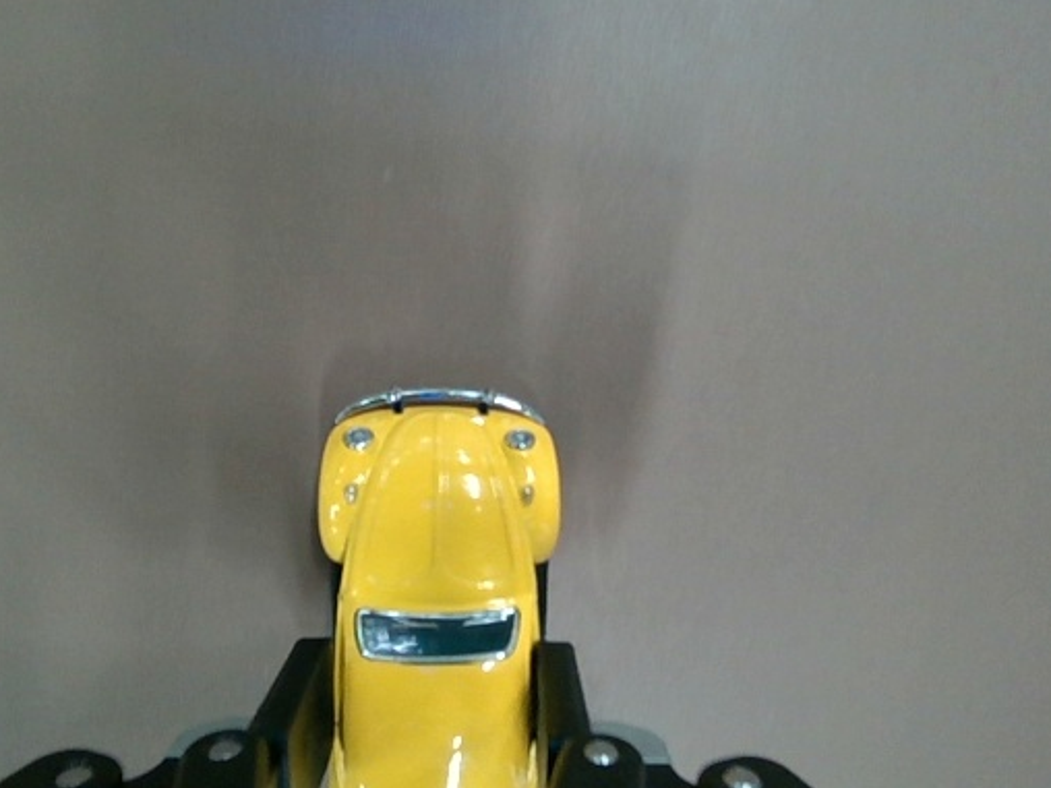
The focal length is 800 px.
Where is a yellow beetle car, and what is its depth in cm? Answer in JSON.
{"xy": [437, 497], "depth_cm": 14.3}
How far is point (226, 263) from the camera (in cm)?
15.9
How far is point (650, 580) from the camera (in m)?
0.174
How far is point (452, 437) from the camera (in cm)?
14.6
